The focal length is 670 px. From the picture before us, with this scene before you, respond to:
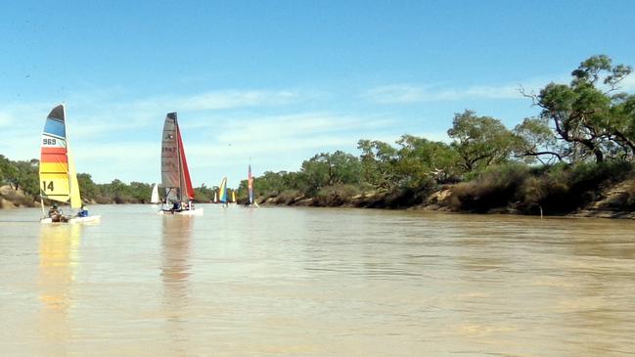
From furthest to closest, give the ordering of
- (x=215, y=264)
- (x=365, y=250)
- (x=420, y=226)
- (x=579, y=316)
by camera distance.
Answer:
(x=420, y=226), (x=365, y=250), (x=215, y=264), (x=579, y=316)

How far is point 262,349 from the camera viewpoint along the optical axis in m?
7.55

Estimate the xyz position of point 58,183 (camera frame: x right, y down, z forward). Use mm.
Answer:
(-16768, 316, 43219)

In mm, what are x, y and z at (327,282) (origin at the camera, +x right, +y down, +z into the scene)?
(197, 2088, 13453)

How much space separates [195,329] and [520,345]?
405cm

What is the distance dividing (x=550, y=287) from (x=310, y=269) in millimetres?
5577

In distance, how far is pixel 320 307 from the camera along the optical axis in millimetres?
10406

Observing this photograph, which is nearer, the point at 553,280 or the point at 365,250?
the point at 553,280

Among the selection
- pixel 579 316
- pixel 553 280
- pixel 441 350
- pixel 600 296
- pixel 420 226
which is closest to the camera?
pixel 441 350

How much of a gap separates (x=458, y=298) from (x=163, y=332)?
5076mm

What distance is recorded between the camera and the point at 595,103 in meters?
50.6

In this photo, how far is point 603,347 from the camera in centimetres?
763

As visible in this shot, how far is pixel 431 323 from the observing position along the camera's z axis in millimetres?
9094

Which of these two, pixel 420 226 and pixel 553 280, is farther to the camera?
pixel 420 226

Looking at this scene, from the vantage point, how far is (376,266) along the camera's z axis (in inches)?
643

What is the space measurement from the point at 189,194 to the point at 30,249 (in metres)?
40.2

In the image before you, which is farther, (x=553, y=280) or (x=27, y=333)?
(x=553, y=280)

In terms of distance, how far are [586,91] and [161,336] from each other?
1949 inches

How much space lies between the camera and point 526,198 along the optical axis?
58500 millimetres

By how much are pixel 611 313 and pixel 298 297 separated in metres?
4.88

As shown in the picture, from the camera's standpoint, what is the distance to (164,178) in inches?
2377

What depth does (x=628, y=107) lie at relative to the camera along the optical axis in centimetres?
4928

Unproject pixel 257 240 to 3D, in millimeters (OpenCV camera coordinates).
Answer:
(-2392, 2470, 26781)
